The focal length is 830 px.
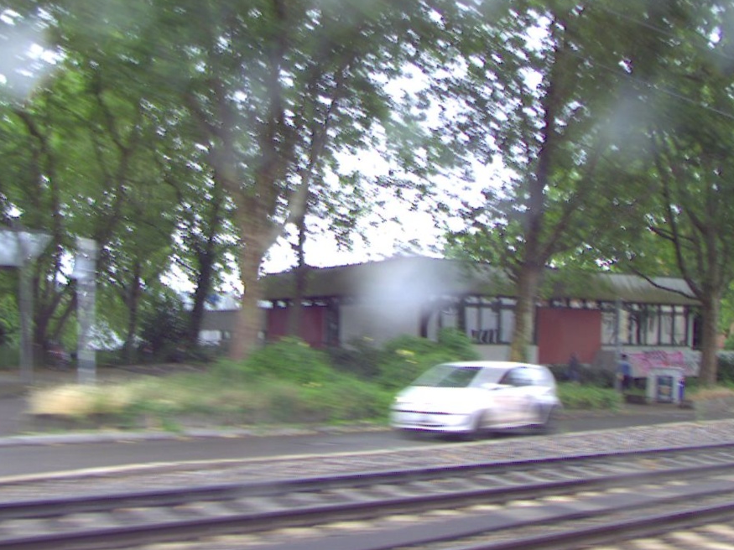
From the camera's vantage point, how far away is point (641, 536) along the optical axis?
318 inches

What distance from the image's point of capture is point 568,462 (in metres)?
13.1

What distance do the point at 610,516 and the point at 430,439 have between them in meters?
7.20

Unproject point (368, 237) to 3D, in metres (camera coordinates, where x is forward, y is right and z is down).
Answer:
(37.94, -0.01, -1.56)

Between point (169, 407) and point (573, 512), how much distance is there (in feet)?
29.2

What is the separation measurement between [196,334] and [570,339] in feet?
58.7

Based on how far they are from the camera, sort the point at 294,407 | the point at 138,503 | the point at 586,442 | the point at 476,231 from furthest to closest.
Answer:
the point at 476,231, the point at 294,407, the point at 586,442, the point at 138,503

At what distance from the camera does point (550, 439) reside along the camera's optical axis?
14807mm

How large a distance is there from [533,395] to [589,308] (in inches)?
1025

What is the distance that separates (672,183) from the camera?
32722mm

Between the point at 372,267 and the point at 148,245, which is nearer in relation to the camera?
the point at 372,267

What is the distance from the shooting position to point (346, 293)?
40.9 m

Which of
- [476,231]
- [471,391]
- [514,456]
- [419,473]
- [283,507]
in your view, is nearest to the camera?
[283,507]

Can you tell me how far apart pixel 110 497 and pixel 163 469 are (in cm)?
171

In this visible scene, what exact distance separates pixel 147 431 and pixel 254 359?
5.47 m

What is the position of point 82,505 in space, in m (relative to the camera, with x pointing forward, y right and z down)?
(7.53, -2.73, 2.12)

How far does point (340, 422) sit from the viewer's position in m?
17.9

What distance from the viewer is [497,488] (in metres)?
9.42

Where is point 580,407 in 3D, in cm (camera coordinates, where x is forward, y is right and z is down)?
(2481, 608, 376)

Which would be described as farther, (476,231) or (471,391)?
(476,231)

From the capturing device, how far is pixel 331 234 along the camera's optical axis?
34.1 metres

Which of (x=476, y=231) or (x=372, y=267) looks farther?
(x=372, y=267)

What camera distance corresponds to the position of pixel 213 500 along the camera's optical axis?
27.9ft
